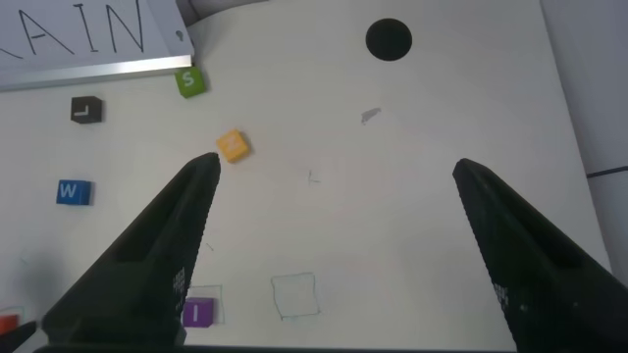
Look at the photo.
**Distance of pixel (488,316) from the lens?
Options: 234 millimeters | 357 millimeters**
357 millimeters

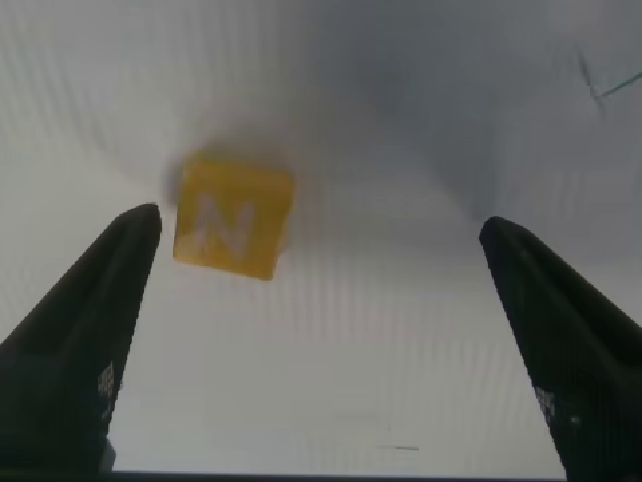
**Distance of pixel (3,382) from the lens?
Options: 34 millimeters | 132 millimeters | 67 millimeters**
67 millimeters

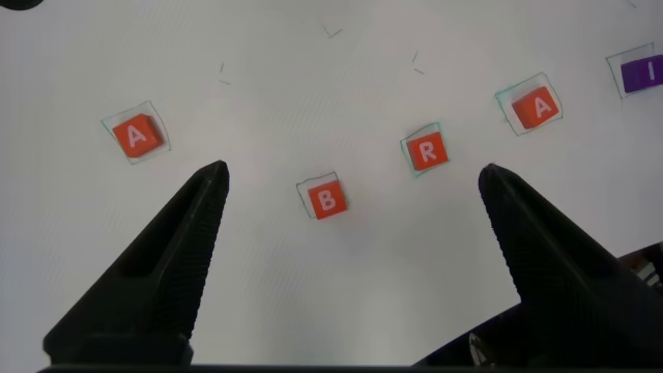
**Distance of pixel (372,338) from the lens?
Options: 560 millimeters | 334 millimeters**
334 millimeters

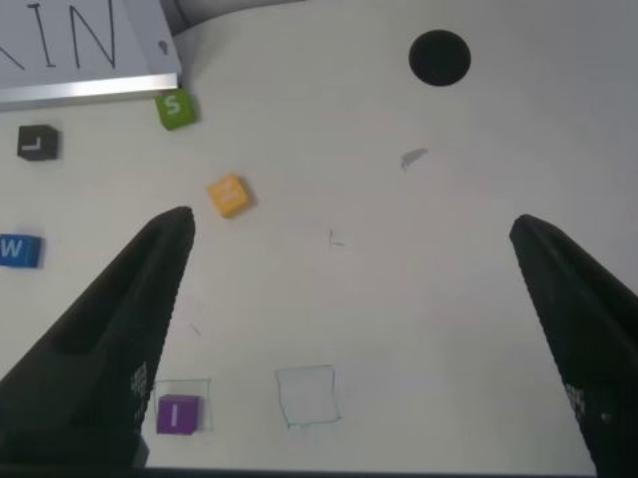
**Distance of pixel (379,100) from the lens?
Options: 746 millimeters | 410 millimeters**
410 millimeters

